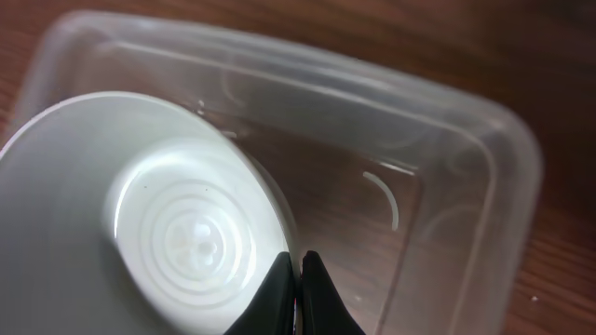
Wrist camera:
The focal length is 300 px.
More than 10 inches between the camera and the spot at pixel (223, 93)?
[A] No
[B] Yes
A
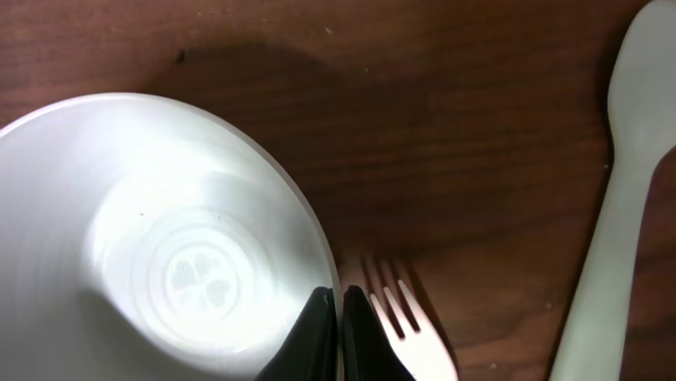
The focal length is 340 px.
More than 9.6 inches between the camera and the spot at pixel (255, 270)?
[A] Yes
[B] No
B
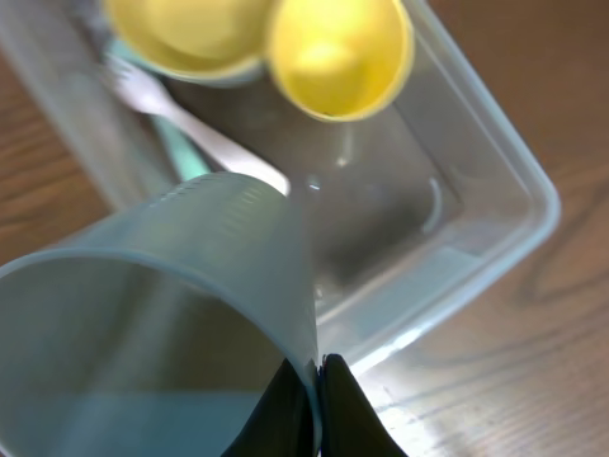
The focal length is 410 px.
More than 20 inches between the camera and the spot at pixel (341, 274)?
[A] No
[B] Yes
A
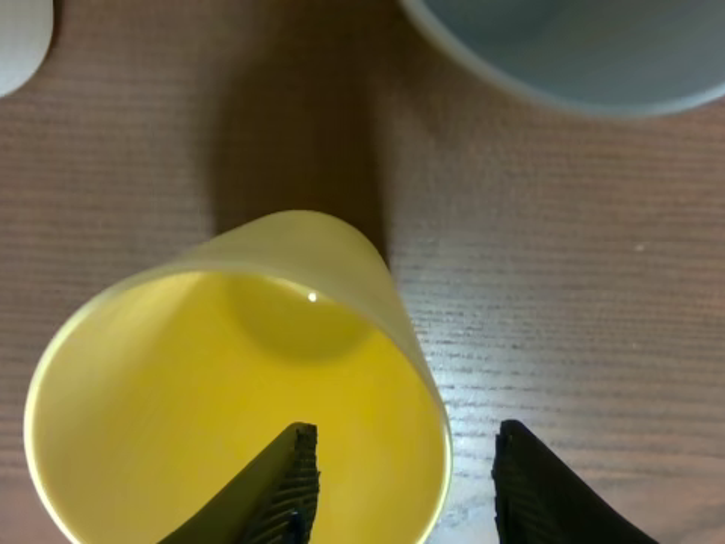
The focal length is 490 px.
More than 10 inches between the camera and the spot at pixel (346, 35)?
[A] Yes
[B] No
B
